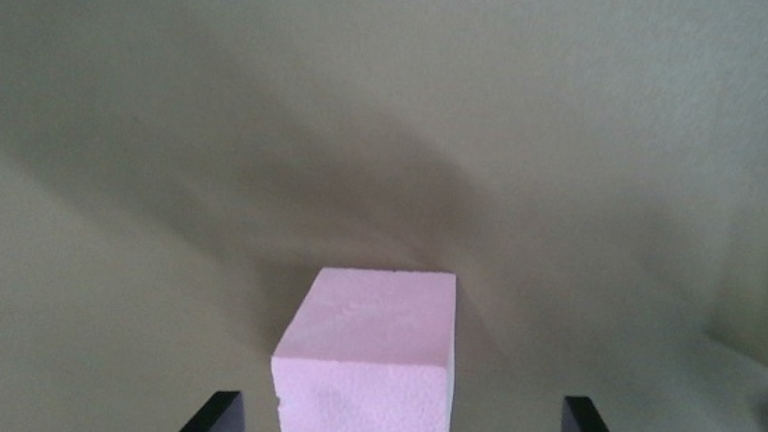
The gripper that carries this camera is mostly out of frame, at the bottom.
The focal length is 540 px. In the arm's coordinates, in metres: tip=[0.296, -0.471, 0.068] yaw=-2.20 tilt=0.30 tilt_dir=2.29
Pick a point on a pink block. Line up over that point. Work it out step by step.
Pink block: pixel (364, 358)
Where the gripper would land: (408, 395)
Gap right in the image ≈ -0.015 m
Gap up in the image ≈ 0.012 m
Image right, in the arm's axes = (cos(yaw), sin(yaw)) = (cos(-2.20), sin(-2.20)) = (-0.589, -0.808)
Image up, in the arm's axes = (-sin(yaw), cos(yaw)) = (0.808, -0.589)
Move = gap right · image right + gap up · image up = -0.015 · (-0.589, -0.808) + 0.012 · (0.808, -0.589) = (0.019, 0.005) m
Target = tip + move = (0.296, -0.471) + (0.019, 0.005) = (0.315, -0.466) m
Length of the move = √(0.019² + 0.005²) = 0.01965 m
Lined up before moving (within 0.02 m)? 0.01965 < 0.02, so yes
